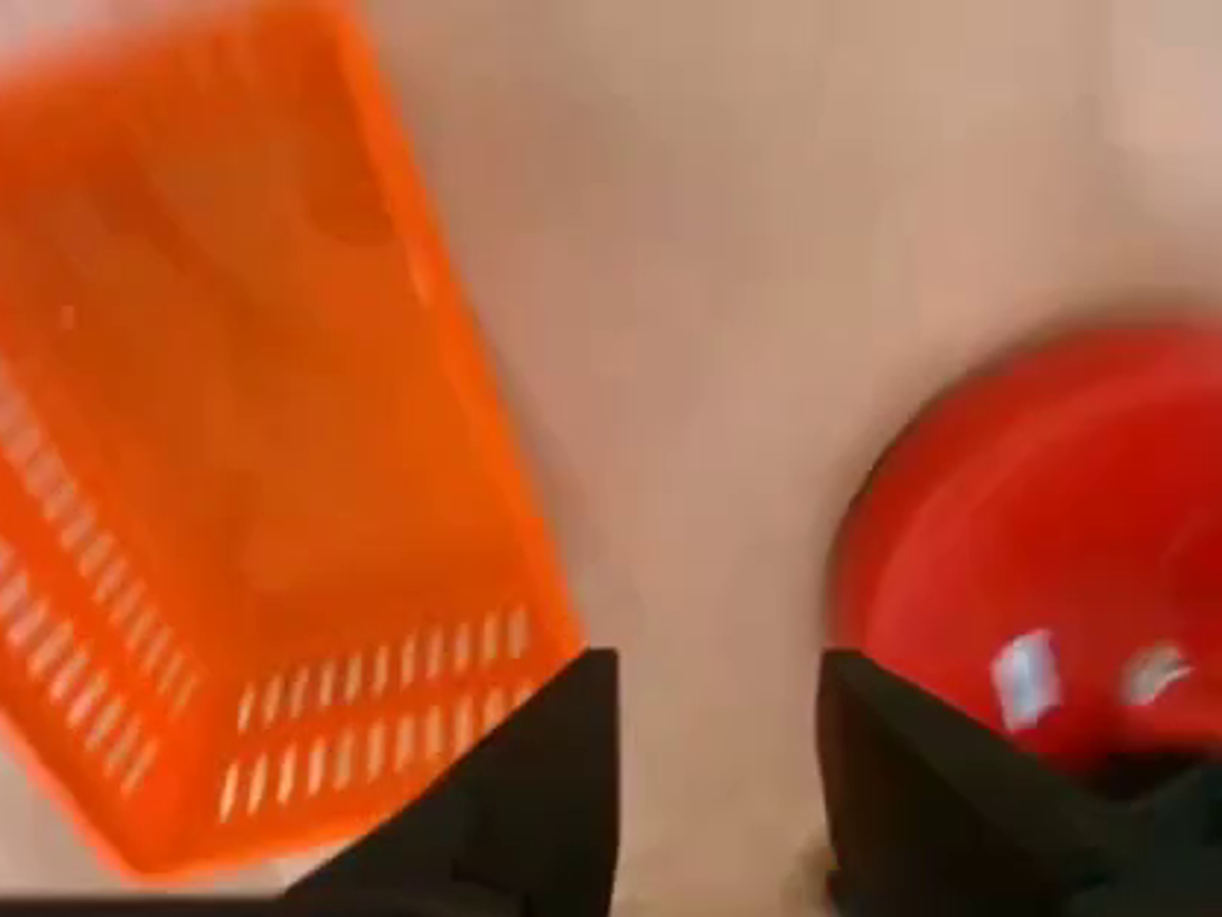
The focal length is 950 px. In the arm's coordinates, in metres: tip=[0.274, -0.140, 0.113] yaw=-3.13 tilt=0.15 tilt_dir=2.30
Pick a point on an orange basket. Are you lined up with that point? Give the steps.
Orange basket: at (92, 348)
Going straight down, the gripper lands at: (633, 375)
Error right in the picture ≈ -0.115 m
Error up in the picture ≈ 0.009 m
Picture right, in the arm's axes = (cos(yaw), sin(yaw)) = (cos(-3.13), sin(-3.13)) = (-1.000, -0.012)
Picture up, in the arm's axes = (-sin(yaw), cos(yaw)) = (0.012, -1.000)
Move = error right * picture right + error up * picture up = -0.115 * (-1.000, -0.012) + 0.009 * (0.012, -1.000) = (0.115, -0.008) m
Goal = tip + move = (0.274, -0.140) + (0.115, -0.008) = (0.389, -0.148) m
Length of the move = sqrt(0.115^2 + (-0.008)^2) = 0.115 m
Lined up (within 0.02 m)? 0.115 >= 0.02, so no
